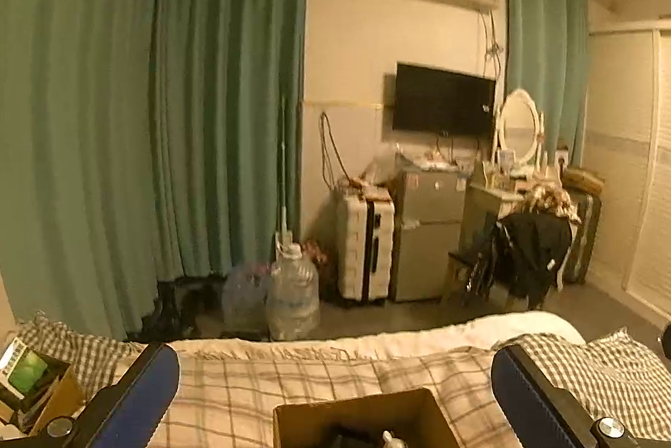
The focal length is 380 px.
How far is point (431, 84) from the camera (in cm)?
221.6
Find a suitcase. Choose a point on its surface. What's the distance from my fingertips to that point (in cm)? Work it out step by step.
Where the fingertips would meet: pixel (333, 337), depth ≈ 13.1 cm
Suitcase: pixel (364, 220), depth ≈ 204.5 cm
Ahead = object depth − fingertip depth = 204.5 − 13.1 = 191.4 cm
Right of the fingertips ≈ 16.2 cm
Down from the fingertips ≈ -13.0 cm
Total distance = √(ahead² + right² + down²) = √(191.4² + 16.2² + (-13.0)²) = 192.5 cm
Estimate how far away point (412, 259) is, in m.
2.19
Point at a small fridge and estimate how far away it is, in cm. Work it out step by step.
Position in the image: (429, 198)
Edges: (423, 299), (431, 170)
Size in the image = √((431 − 423)² + (299 − 170)²) = 129 px
Physical size ≈ 78.4 cm
Depth = focal length × physical size / size in the image = 380 × 78.4 / 129 = 230.9 cm
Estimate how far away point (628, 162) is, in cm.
211.8
